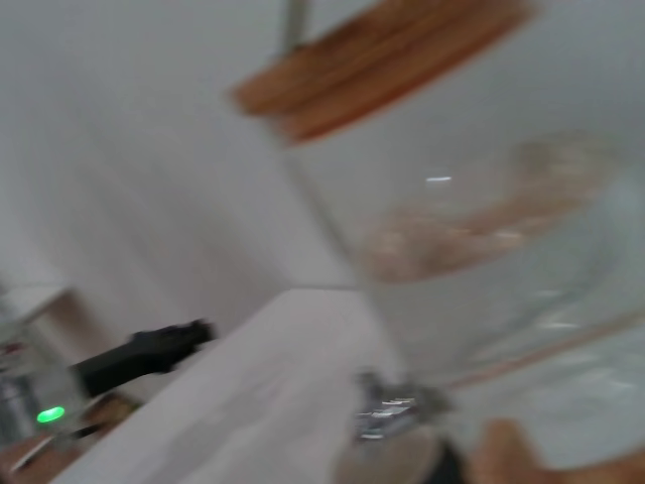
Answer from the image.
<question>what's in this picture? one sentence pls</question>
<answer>A blurry, tilted view of a clear panel or container with a brown strip on its edge, a pale surface below it, and some equipment with a lit indicator at the lower left.</answer>
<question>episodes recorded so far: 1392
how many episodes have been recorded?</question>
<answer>1392 episodes</answer>
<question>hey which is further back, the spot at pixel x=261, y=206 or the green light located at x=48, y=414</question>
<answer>spot at pixel x=261, y=206</answer>
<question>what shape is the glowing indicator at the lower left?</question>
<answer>a small oval</answer>
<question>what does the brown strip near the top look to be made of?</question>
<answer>It looks like wood.</answer>
